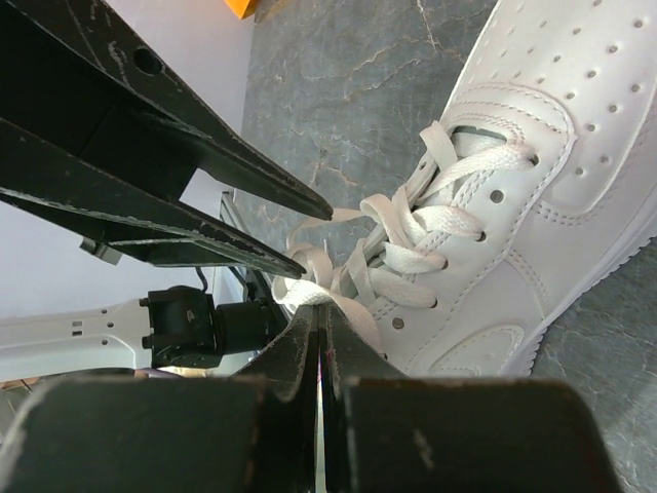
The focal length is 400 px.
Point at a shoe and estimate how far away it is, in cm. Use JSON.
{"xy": [539, 202], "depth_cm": 11.9}
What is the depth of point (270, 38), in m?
0.50
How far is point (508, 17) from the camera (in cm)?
13.7
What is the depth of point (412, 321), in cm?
13.1
